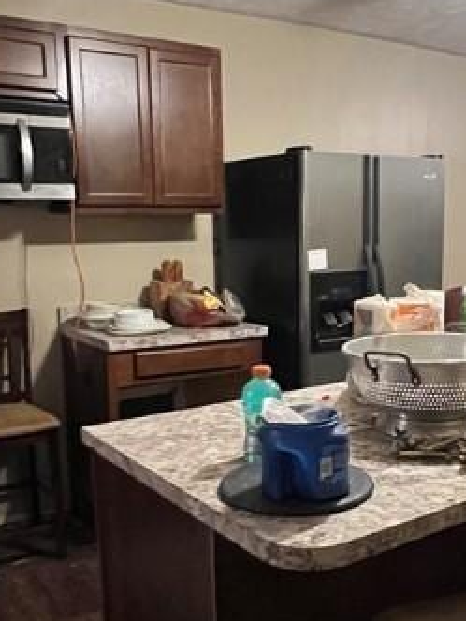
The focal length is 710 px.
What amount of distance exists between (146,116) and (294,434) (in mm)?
2368

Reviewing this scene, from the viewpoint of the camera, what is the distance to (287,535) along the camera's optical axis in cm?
103

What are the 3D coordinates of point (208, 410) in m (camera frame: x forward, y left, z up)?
(1.78, 0.06, -0.26)

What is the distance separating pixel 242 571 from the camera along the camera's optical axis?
4.20ft

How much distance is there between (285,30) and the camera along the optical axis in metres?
3.91

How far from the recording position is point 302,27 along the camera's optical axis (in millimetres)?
3956

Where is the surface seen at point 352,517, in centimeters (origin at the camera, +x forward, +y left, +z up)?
(109, -19, -33)

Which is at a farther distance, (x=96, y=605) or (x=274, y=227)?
(x=274, y=227)

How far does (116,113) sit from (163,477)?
219 cm

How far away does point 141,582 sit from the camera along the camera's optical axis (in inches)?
62.3

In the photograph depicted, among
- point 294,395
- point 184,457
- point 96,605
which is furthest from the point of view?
point 96,605

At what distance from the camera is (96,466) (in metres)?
1.79

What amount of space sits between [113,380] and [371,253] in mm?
1367

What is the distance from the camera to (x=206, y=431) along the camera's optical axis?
5.28 ft

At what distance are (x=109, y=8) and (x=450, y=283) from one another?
2680mm

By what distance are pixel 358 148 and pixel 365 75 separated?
412 millimetres

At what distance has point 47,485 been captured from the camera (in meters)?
3.35

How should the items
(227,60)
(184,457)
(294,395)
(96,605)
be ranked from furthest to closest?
1. (227,60)
2. (96,605)
3. (294,395)
4. (184,457)

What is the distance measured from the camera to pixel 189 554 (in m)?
1.34

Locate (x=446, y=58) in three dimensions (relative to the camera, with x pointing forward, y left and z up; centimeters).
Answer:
(452, -136, 157)

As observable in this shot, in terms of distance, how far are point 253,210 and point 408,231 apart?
79 centimetres

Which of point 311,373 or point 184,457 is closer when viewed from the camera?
point 184,457

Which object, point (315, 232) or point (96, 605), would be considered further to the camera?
point (315, 232)
